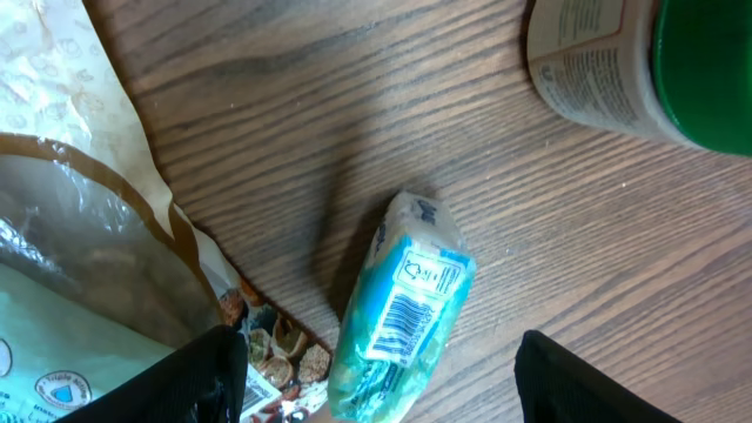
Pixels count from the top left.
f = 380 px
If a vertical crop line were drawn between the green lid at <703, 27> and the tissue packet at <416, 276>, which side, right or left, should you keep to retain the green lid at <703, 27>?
Right
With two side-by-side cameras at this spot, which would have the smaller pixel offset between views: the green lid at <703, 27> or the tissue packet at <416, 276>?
The tissue packet
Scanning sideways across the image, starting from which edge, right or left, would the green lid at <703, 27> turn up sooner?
Right
